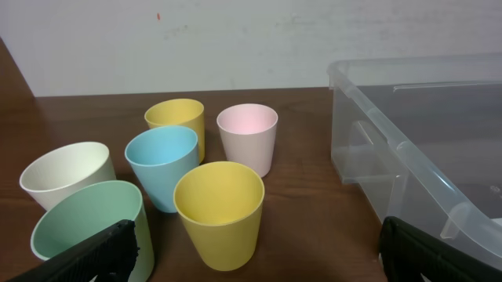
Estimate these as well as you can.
lateral correction for the yellow cup near x=220, y=189: Left: 3 cm
required lateral move for the green cup near x=107, y=203: Left
the container near x=417, y=131 left/right of gripper: Right
gripper advance to level with the container near x=417, y=131: 29 cm
